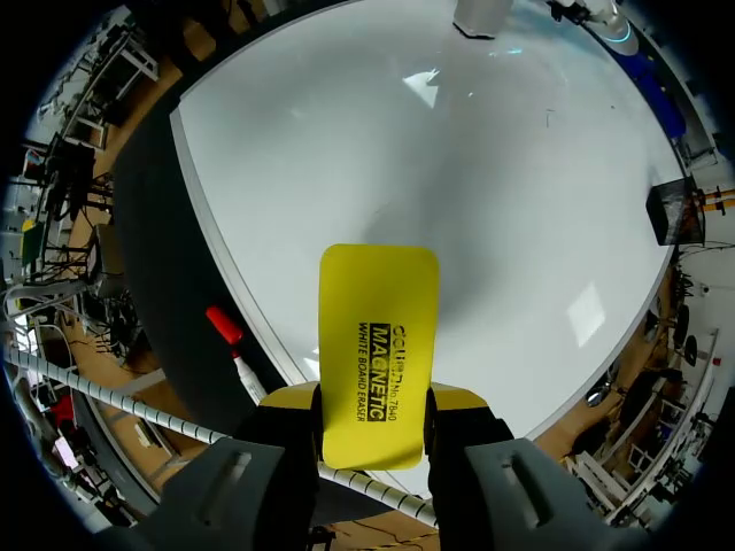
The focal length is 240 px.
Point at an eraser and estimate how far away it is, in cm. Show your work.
Position in the image: (379, 346)
Edges: (318, 355), (433, 359)
Span in pixels = sqrt((433 - 318)^2 + (359 - 355)^2) = 115 px
Actual span ≈ 4.5 cm
Depth = focal length * actual span / span in pixels = 240 * 4.5 / 115 = 9.4 cm
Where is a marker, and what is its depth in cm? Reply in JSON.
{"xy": [249, 380], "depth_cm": 17.9}
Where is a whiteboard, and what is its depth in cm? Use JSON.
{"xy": [459, 172], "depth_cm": 16.9}
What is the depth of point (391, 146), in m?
0.170
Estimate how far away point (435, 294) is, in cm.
9.3
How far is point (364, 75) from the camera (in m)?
0.168
